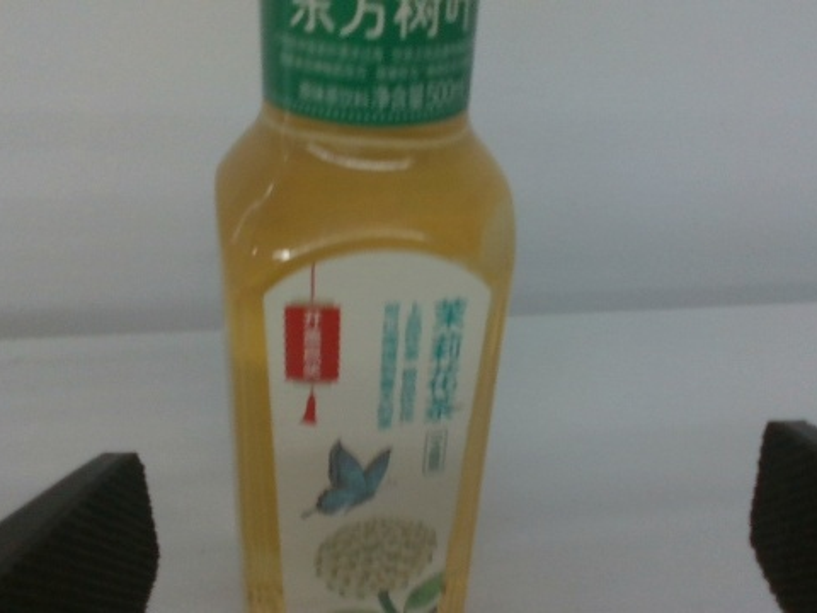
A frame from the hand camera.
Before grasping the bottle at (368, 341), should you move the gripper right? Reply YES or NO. NO
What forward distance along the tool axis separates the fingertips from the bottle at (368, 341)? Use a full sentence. Ignoring sideways offset, the bottle at (368, 341) is ahead of the fingertips along the gripper's axis by 3.3 centimetres.
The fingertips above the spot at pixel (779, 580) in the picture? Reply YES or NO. YES.
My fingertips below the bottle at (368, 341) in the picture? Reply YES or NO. YES.
